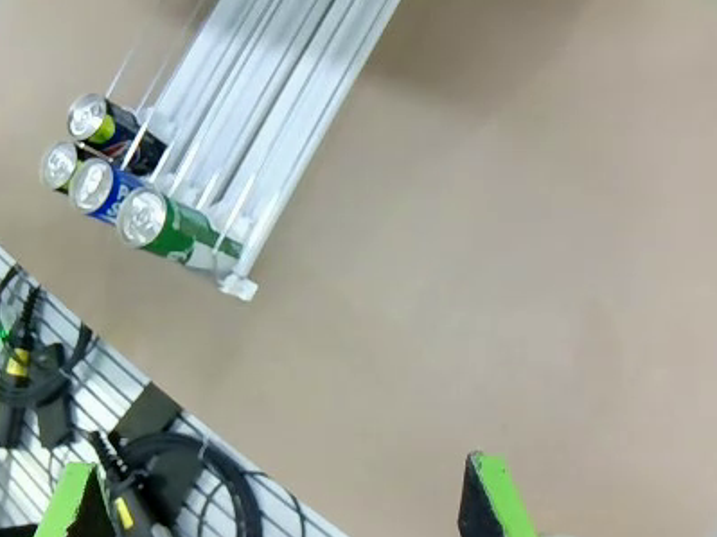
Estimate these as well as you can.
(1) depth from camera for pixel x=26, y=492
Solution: About 0.865 m from the camera.
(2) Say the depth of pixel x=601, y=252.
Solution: 0.525 m.
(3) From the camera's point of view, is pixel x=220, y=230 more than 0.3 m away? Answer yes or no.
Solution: Yes
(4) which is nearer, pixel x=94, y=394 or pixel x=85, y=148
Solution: That would be pixel x=85, y=148.
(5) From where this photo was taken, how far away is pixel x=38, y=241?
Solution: Maybe 0.752 m.
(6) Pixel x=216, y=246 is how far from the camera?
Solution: 0.580 m.
